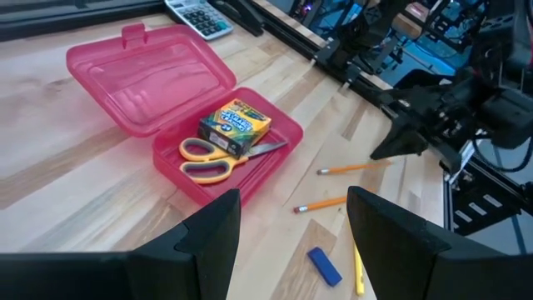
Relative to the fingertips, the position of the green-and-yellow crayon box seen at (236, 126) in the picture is higher.
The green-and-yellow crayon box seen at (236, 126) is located 29.5 centimeters from the end effector's fingertips.
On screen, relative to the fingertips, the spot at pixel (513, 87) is higher.
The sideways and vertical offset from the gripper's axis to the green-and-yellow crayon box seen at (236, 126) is 5.9 centimeters to the left and 4.3 centimeters down.
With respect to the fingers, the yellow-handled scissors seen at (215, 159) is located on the left.
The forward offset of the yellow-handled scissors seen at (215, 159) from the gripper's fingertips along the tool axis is 25.8 centimeters.
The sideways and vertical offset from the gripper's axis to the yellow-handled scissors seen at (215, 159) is 8.7 centimeters to the left and 8.4 centimeters down.
